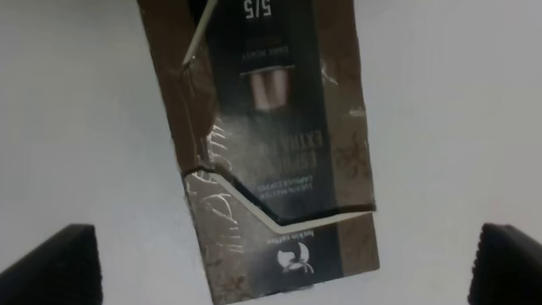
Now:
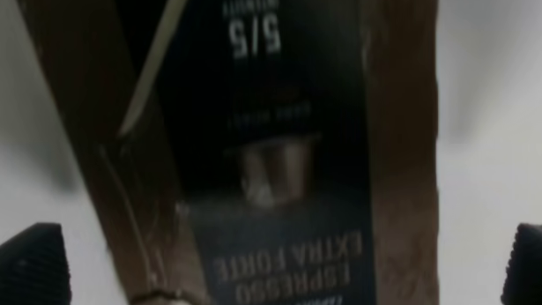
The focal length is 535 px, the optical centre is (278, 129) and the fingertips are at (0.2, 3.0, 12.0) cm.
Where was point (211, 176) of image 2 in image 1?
[234, 90]
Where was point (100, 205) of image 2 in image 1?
[169, 110]
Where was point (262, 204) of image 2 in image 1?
[262, 108]
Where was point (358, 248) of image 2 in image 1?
[320, 141]
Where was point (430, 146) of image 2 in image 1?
[357, 76]
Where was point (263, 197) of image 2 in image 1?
[262, 103]
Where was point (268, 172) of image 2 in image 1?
[265, 87]
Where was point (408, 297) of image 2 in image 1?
[353, 178]
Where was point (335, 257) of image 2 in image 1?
[306, 147]
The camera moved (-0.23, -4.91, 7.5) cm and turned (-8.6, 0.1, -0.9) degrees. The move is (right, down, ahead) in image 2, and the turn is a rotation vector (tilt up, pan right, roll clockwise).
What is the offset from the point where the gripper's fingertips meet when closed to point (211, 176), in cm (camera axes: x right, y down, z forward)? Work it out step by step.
Same point in image 1: (234, 90)
Lens distortion: small
Corrected for the turn = (234, 90) rotated by (8.6, -0.1, 0.9) degrees = (233, 7)
Parallax in y = 7 - 176 = -169 px
Pixels from centre = 7 - 129 = -122 px
Depth = (focal length · move down - pixels from centre · move ahead) / parallax = (535 · (-4.91) - (-122) · 7.5) / (-169) = (-2626.85 - (-915)) / (-169) = -1711.85 / (-169) = 10.1 cm
Right of the camera = (x - centre x) · depth / focal length = (211 - 278) · 10.1 / 535 = -1.3 cm
Down from the camera = (y - centre y) · depth / focal length = (176 - 129) · 10.1 / 535 = 0.9 cm
From the fingertips = (right, down, depth) - fingertips = (-1.3, 0.9, 10.1) - (0.2, 3.0, 12.0) = (-1.5, -2.1, -1.9) cm
Between the fingers? no
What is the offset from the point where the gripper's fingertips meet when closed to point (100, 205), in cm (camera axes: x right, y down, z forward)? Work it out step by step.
Same point in image 1: (169, 110)
Lens distortion: small
Corrected for the turn = (169, 110) rotated by (8.6, -0.1, 0.9) degrees = (167, 27)
Parallax in y = 27 - 205 = -178 px
Pixels from centre = 27 - 129 = -102 px
Depth = (focal length · move down - pixels from centre · move ahead) / parallax = (535 · (-4.91) - (-102) · 7.5) / (-178) = (-2626.85 - (-765)) / (-178) = -1861.85 / (-178) = 10.5 cm
Right of the camera = (x - centre x) · depth / focal length = (100 - 278) · 10.5 / 535 = -3.5 cm
Down from the camera = (y - centre y) · depth / focal length = (205 - 129) · 10.5 / 535 = 1.5 cm
From the fingertips = (right, down, depth) - fingertips = (-3.5, 1.5, 10.5) - (0.2, 3.0, 12.0) = (-3.7, -1.5, -1.5) cm
Between the fingers? no
